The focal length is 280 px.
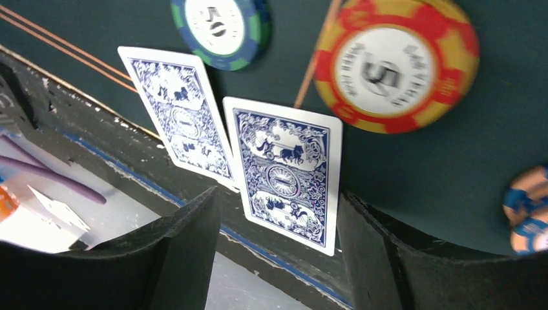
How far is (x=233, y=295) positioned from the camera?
354 mm

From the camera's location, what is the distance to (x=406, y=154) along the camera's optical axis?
0.115 metres

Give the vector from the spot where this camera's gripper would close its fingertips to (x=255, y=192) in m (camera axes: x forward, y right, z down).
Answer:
(0.027, -0.013, -0.005)

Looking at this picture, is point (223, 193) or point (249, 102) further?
point (223, 193)

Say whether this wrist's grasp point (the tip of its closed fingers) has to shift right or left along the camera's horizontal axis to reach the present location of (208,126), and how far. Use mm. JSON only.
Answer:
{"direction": "left", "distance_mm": 38}

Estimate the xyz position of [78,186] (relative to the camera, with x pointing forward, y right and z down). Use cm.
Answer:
(33.7, -24.3, 3.3)

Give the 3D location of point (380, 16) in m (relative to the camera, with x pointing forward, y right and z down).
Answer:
(0.070, 0.025, -0.036)

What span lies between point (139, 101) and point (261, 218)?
109mm

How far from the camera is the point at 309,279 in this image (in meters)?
0.229

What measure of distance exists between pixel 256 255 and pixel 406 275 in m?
0.189

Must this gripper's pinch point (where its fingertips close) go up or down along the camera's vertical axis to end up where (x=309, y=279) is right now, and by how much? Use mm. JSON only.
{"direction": "down", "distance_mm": 72}

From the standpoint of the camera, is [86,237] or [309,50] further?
[86,237]

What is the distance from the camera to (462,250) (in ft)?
0.231

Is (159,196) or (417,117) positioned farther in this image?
(159,196)

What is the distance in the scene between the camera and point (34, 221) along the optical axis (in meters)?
0.691

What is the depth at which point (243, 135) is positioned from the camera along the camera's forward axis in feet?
0.488

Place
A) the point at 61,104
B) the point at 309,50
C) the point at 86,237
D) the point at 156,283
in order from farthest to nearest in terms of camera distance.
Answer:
1. the point at 86,237
2. the point at 61,104
3. the point at 309,50
4. the point at 156,283

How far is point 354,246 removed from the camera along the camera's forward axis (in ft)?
0.357

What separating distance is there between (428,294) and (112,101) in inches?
8.32

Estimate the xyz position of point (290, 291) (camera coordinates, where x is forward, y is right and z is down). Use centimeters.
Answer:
(26.0, 1.1, 12.3)

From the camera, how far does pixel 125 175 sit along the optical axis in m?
0.255

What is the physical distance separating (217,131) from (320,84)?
0.084 m

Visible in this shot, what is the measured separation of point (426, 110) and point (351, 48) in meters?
0.028

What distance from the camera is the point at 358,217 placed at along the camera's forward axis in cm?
10.4

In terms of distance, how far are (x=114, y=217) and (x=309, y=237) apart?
0.302 meters

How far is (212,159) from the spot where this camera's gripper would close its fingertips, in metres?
0.058

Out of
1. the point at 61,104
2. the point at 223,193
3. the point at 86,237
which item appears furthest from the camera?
the point at 86,237
